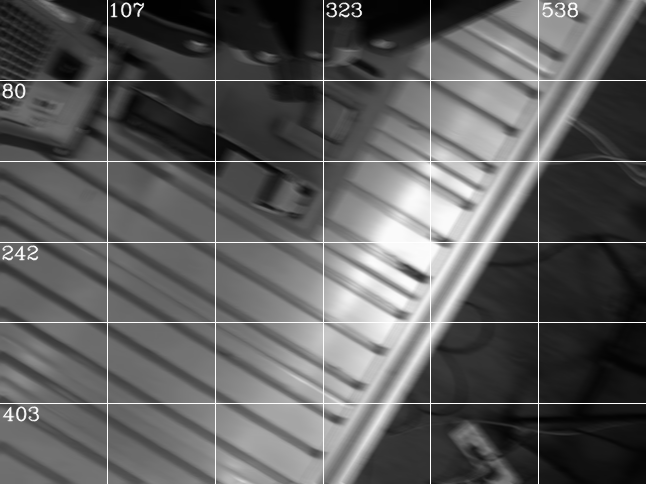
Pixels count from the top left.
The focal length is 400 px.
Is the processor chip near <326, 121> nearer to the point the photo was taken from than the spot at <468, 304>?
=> Yes.
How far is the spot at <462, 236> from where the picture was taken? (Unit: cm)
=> Estimated at 37.6 centimetres.
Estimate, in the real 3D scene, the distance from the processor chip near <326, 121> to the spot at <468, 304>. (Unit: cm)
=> My estimate is 100.3 centimetres.
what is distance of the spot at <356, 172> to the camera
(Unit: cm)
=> Somewhere near 37.6 centimetres.
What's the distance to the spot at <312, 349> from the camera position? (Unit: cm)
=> I'd say 38.5 centimetres.
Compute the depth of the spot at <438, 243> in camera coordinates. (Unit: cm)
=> Close to 38.2 centimetres.
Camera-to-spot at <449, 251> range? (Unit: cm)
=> 37.7 centimetres.
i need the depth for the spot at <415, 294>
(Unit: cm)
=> Its depth is about 38.0 centimetres.
